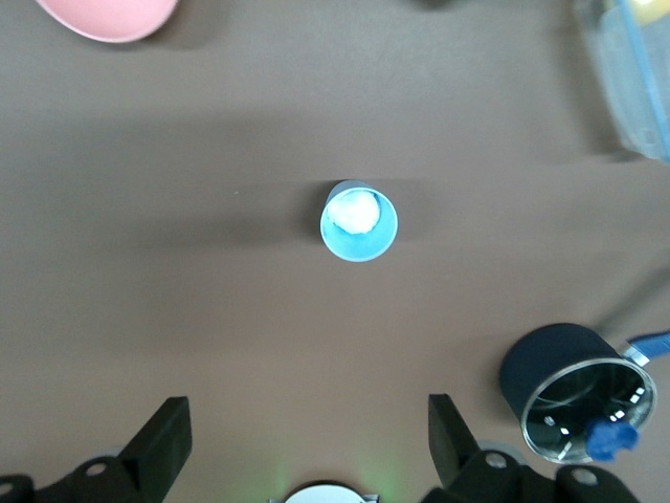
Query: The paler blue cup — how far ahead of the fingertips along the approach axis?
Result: 29.2 cm.
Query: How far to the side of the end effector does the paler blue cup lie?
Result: Right by 4.6 cm.
